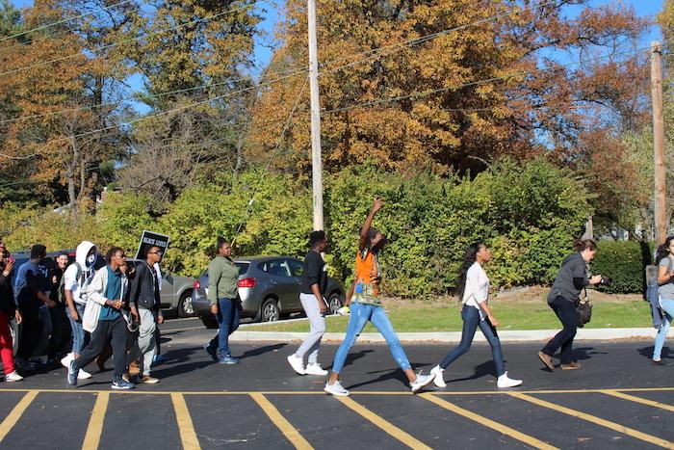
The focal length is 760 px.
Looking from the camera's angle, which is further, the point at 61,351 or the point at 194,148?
the point at 194,148

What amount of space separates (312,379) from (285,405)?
1646 millimetres

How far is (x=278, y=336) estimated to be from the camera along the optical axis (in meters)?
14.2

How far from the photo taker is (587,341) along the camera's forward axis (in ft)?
41.3

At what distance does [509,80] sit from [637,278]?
35.5 feet

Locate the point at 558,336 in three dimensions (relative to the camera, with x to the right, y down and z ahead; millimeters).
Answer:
(2689, 1353, 9258)

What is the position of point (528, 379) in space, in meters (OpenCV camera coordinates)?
(2.27, 1.83, 9.07)

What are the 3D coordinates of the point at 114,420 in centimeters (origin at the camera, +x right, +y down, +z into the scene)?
(-215, 188, 736)

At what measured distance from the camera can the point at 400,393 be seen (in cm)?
845

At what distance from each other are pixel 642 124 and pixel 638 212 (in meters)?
5.20

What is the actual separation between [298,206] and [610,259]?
29.6 ft

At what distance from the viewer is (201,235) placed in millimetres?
23016

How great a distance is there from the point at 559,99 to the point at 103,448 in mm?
30139

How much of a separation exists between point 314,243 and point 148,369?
105 inches

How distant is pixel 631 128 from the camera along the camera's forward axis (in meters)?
43.9

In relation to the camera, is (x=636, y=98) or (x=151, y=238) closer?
(x=151, y=238)

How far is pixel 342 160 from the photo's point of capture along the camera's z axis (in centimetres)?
2883

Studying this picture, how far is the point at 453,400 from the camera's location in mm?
7930

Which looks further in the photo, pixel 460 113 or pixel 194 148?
pixel 194 148

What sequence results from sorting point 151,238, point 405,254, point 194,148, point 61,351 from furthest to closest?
point 194,148, point 405,254, point 151,238, point 61,351

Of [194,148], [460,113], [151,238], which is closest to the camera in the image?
[151,238]

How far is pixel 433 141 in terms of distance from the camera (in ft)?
93.7

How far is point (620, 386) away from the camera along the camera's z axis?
8.39 metres
